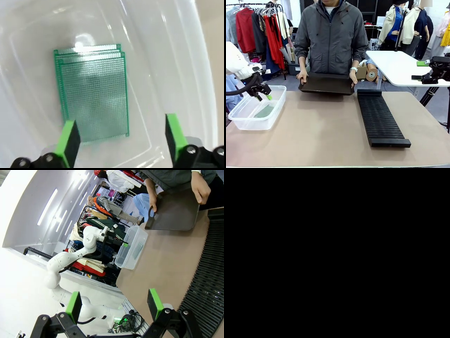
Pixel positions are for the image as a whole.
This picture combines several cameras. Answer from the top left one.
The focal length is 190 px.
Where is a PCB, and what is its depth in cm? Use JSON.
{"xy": [93, 94], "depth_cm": 23.6}
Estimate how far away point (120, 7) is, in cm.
22.5
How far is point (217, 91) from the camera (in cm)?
30.5
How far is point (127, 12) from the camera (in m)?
0.23
